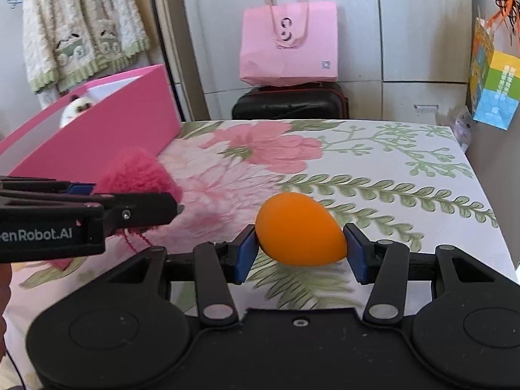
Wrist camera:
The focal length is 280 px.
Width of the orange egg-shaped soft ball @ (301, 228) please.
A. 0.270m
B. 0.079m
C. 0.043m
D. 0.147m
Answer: C. 0.043m
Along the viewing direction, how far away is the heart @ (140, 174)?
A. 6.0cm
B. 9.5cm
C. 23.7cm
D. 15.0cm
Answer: D. 15.0cm
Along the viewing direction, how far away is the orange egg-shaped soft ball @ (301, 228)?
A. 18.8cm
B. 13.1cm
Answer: B. 13.1cm
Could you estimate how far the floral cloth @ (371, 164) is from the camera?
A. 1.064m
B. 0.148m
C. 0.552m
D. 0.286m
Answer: D. 0.286m
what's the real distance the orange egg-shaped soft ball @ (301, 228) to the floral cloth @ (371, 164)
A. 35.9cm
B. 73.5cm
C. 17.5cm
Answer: C. 17.5cm
